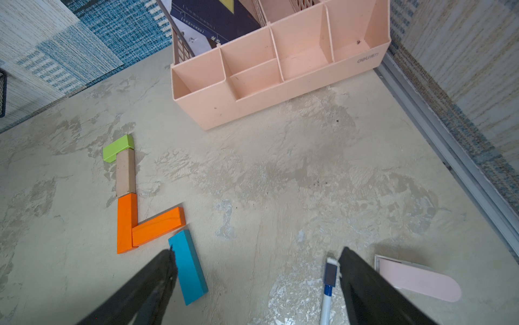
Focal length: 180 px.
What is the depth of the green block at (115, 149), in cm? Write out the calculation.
Physical span ~ 6.8 cm
Endpoints: (103, 157), (133, 140)
Apparent span = sqrt((133 - 103)**2 + (157 - 140)**2) = 34 px
Depth = focal length * physical span / apparent span = 180 * 6.8 / 34 = 36.0 cm
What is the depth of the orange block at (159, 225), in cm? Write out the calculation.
Physical span ~ 9.5 cm
Endpoints: (132, 238), (184, 214)
Apparent span = sqrt((184 - 132)**2 + (238 - 214)**2) = 57 px
Depth = focal length * physical span / apparent span = 180 * 9.5 / 57 = 30.0 cm
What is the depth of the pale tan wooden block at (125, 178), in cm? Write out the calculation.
Physical span ~ 8.8 cm
Endpoints: (124, 150), (126, 194)
Apparent span = sqrt((126 - 124)**2 + (194 - 150)**2) = 44 px
Depth = focal length * physical span / apparent span = 180 * 8.8 / 44 = 36.0 cm
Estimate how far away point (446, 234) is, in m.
0.219
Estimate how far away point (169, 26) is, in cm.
47.9
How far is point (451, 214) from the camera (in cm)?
22.4
